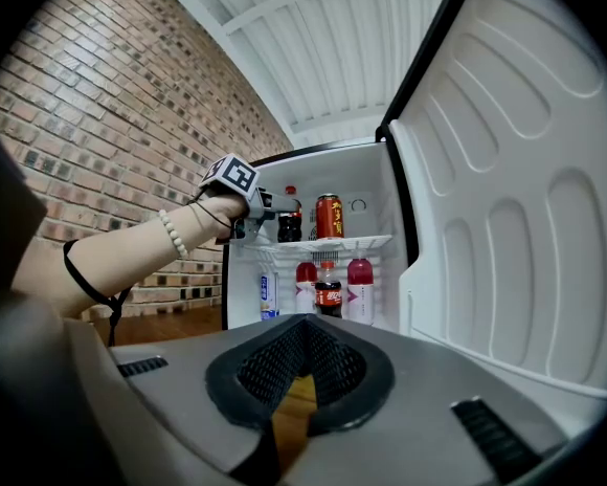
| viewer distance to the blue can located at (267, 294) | 15.9 inches |
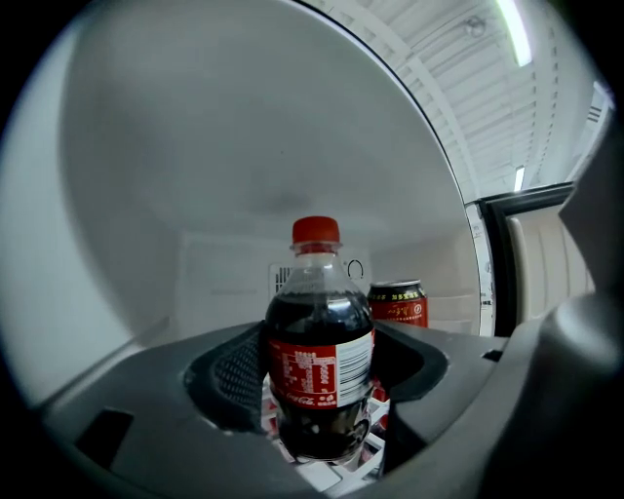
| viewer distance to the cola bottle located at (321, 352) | 2.3 inches |
